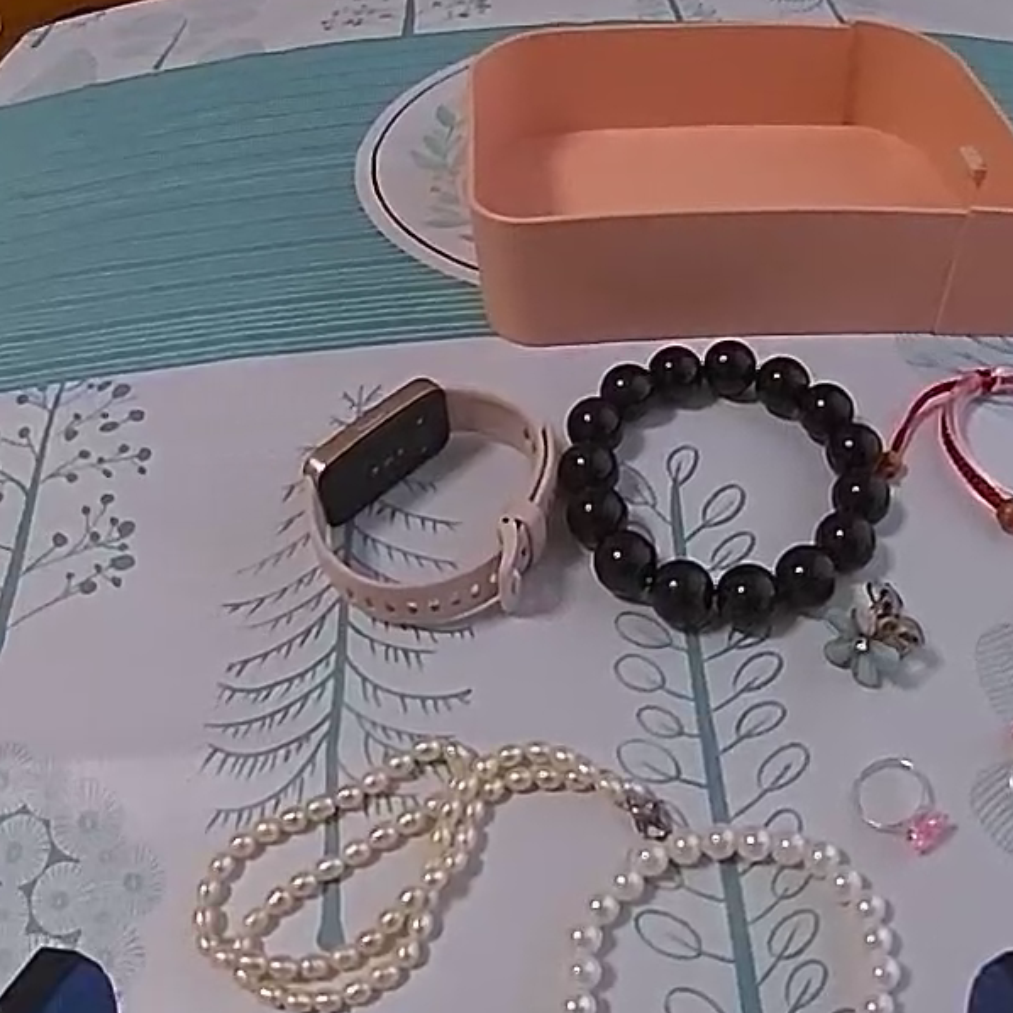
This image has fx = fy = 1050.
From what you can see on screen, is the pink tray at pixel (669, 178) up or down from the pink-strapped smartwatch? Up
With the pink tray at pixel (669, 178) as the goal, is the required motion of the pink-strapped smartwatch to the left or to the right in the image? Right
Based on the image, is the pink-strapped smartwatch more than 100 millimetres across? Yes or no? No
